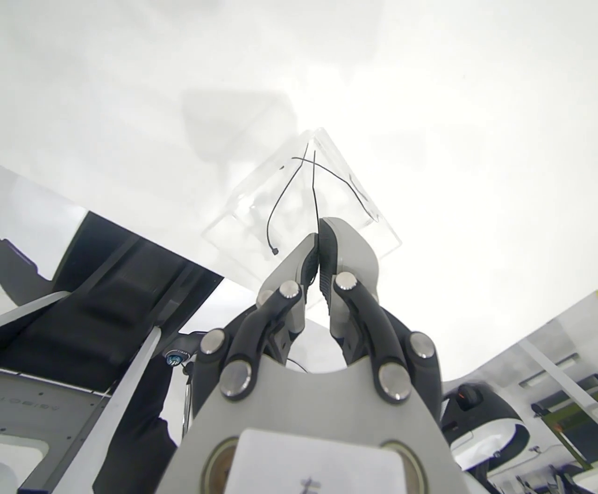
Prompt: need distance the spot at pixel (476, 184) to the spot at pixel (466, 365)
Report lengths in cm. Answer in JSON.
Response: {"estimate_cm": 27.0}

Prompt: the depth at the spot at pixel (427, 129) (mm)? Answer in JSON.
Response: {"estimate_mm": 155}

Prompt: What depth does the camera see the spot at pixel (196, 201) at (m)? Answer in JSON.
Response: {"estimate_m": 0.159}

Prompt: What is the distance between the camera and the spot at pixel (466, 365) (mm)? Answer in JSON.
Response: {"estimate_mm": 297}

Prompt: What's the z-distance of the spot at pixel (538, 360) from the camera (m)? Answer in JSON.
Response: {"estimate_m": 1.254}

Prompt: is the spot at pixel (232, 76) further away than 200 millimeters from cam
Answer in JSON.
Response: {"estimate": false}

